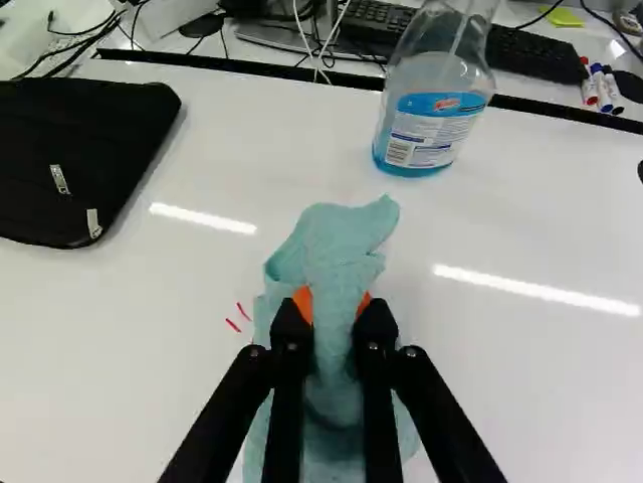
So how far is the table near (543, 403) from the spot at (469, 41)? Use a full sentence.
The distance of the table near (543, 403) from the spot at (469, 41) is about 34.5 centimeters.
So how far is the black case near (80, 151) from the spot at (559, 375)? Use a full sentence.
The distance of the black case near (80, 151) from the spot at (559, 375) is about 59.4 centimeters.
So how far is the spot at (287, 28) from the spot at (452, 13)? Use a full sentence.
The distance of the spot at (287, 28) from the spot at (452, 13) is about 34.9 centimeters.
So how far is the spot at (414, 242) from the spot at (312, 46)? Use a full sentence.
The distance of the spot at (414, 242) from the spot at (312, 46) is about 38.6 centimeters.
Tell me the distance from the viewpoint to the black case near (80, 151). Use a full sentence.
From where the picture was taken, the black case near (80, 151) is about 28.4 centimeters away.
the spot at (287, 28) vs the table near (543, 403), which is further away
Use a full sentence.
Looking at the spot at (287, 28) and the table near (543, 403), the one further back is the spot at (287, 28).
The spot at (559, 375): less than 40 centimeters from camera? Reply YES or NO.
YES.
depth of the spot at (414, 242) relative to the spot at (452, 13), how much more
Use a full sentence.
Along the depth axis, the spot at (414, 242) lies beyond the spot at (452, 13) by 9.8 centimeters.
